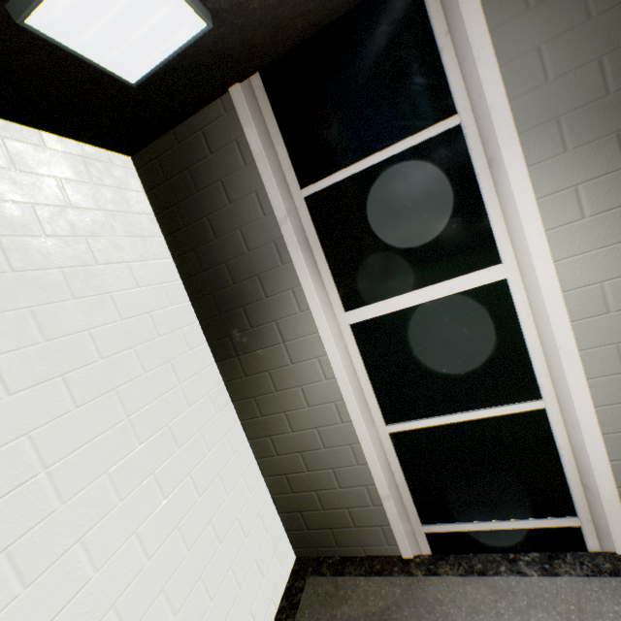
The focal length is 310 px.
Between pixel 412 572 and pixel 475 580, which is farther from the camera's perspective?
pixel 412 572

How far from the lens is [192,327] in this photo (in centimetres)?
227

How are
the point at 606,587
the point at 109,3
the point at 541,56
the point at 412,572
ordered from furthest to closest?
the point at 412,572 > the point at 606,587 > the point at 541,56 > the point at 109,3

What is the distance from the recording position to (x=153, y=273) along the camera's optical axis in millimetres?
2094

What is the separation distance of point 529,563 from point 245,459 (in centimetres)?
195

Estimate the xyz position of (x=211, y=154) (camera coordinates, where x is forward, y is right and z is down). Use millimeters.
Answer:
(2033, -651, -1020)

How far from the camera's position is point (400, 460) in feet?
7.57

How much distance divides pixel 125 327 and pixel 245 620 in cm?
196

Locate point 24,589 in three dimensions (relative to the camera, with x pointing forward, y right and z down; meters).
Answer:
(1.12, -1.03, 1.00)

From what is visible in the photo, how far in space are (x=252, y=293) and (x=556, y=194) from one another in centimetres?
180

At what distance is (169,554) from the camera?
5.33ft

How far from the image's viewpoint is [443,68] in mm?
1711

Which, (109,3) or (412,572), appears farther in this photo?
(412,572)

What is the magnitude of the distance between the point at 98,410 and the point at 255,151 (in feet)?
5.50

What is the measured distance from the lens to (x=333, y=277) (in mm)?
2160

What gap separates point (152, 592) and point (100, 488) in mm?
584

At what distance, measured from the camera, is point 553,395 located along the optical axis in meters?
1.89

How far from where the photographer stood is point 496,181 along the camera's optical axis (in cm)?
171

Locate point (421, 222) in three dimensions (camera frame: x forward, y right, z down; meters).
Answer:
(1.92, 0.69, -0.54)

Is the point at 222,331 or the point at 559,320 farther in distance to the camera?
the point at 222,331

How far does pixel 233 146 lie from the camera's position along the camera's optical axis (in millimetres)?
1977

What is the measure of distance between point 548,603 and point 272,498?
5.92ft

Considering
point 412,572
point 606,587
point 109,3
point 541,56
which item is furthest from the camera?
point 412,572
